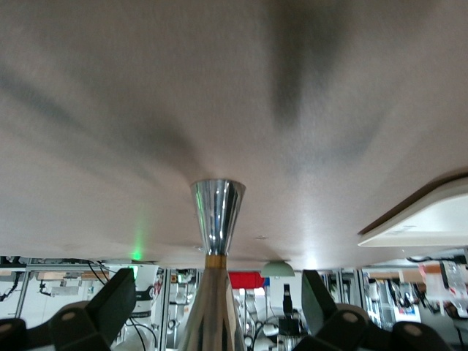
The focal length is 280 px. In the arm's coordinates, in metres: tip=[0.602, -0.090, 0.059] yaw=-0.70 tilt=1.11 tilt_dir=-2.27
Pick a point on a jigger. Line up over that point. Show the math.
Jigger: at (217, 211)
Spot straight below the gripper: (218, 285)
Gap right in the image ≈ -0.002 m
Gap up in the image ≈ -0.013 m (as if seen from straight overhead; perspective puts the point's pixel above the landing spot)
Image right, in the arm's axes = (cos(yaw), sin(yaw)) = (cos(-0.70), sin(-0.70)) = (0.765, -0.644)
Image up, in the arm's axes = (-sin(yaw), cos(yaw)) = (0.644, 0.765)
Move = gap right × image right + gap up × image up = -0.002 × (0.765, -0.644) + (-0.013) × (0.644, 0.765) = (-0.010, -0.009) m
New position = tip + move = (0.602, -0.090) + (-0.010, -0.009) = (0.592, -0.099) m
Distance to move = √((-0.010)² + (-0.009)²) = 0.013 m
Already lined up (within 0.02 m)? 0.013 < 0.02, so yes
